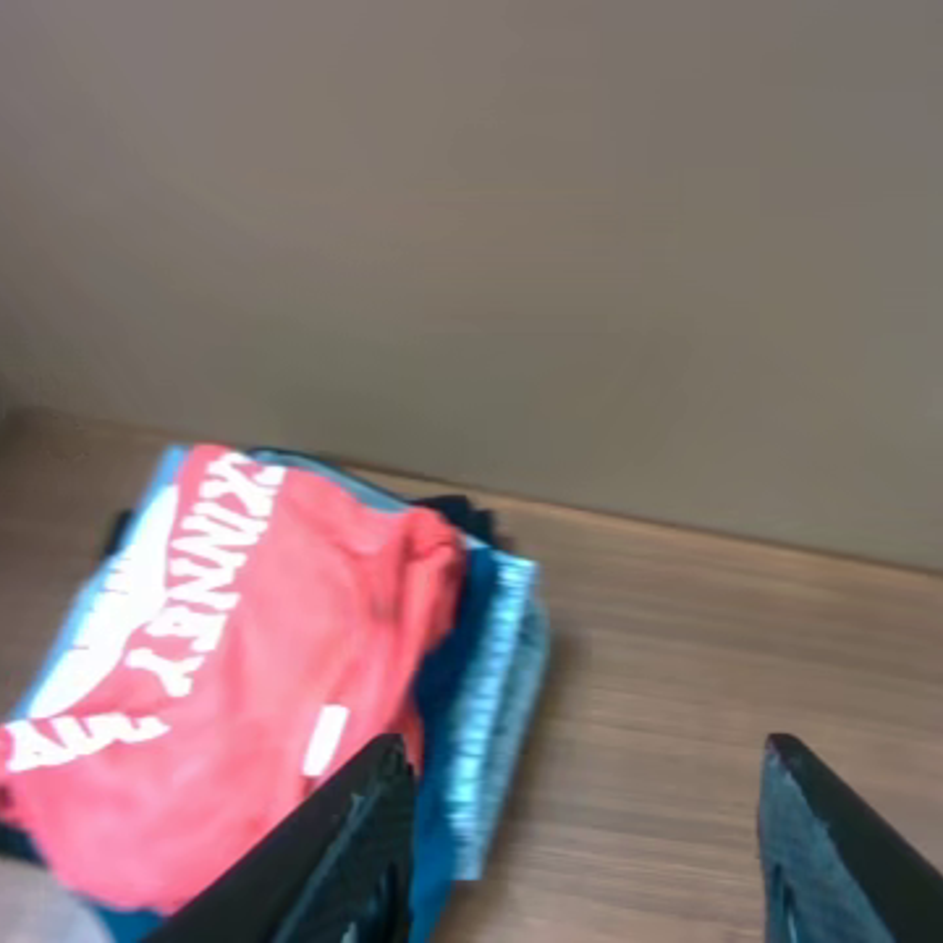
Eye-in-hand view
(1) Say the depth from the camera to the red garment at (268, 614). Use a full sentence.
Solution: In camera coordinates, the red garment has a depth of 45.4cm.
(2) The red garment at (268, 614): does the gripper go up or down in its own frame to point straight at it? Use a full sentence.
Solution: In the gripper frame, the vertical direction toward the red garment at (268, 614) is down.
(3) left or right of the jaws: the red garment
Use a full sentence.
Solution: To line up with the red garment, the gripper must shift left.
